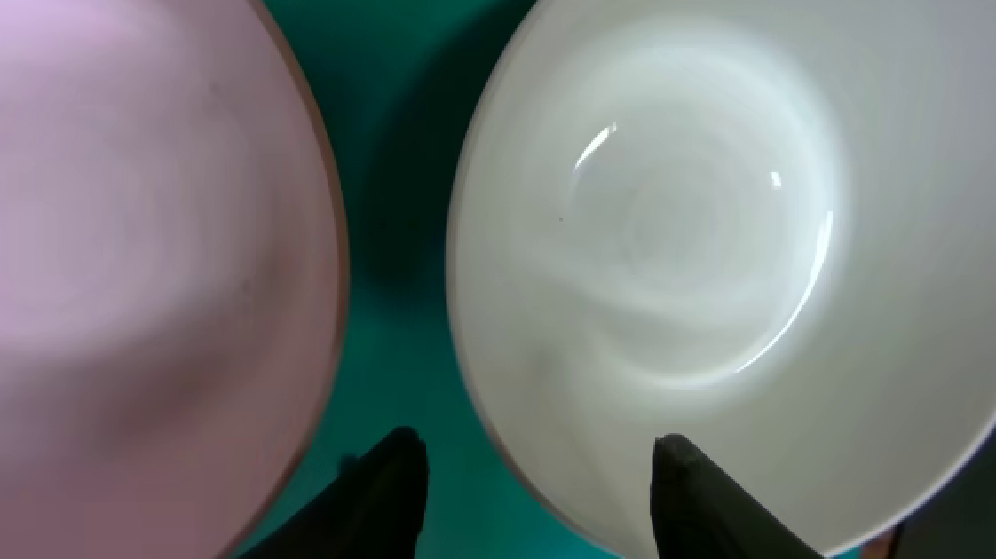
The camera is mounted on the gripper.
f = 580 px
how much further does the gripper need to advance to be level with the white bowl seen at column 753, row 199
Report lengths in m. Leave out the unit.
Answer: 0.063
What's the move from fingertips to the pale-pink bowl seen at column 112, row 199, per gripper axis, in m?
Answer: 0.081 to the left, 0.034 up, 0.031 forward
Is the white bowl seen at column 753, row 199 further left than the gripper is? (yes/no)
Answer: no
